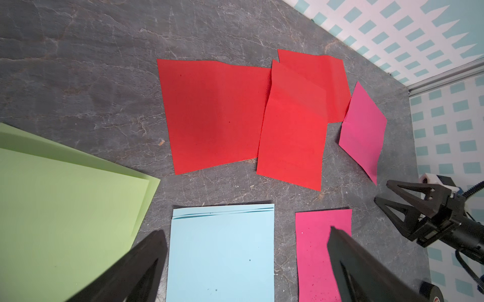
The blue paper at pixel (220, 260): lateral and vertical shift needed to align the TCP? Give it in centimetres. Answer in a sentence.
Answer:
For a straight-on approach to the blue paper, shift the end effector 3.1 cm left and 13.8 cm down.
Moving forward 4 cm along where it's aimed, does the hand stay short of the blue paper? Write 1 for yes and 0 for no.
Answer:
1
